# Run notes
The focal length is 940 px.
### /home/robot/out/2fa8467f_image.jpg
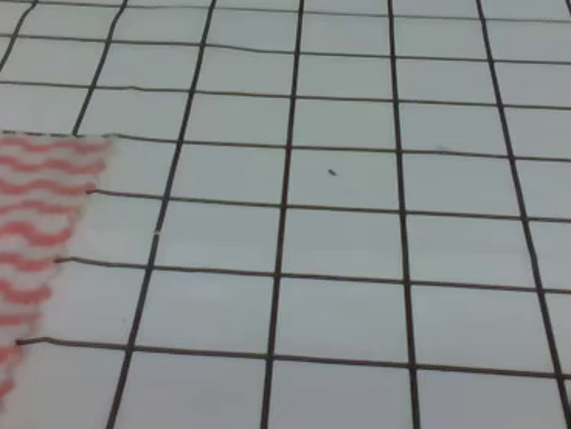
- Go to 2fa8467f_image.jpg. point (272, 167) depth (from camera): 0.395 m.
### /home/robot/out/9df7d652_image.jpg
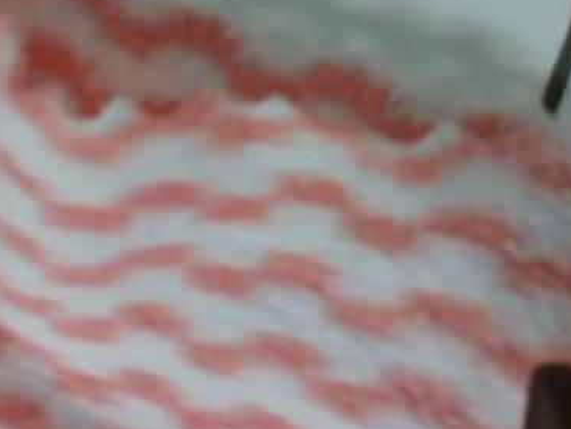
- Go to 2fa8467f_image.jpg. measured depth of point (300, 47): 0.469 m.
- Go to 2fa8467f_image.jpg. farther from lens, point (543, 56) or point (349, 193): Point (543, 56).
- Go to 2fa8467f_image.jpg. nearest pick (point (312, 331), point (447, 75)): Point (312, 331).
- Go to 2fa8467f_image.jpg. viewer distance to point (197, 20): 0.487 m.
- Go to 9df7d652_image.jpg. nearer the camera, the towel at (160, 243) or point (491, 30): Point (491, 30).
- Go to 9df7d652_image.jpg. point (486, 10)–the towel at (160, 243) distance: 0.062 m.
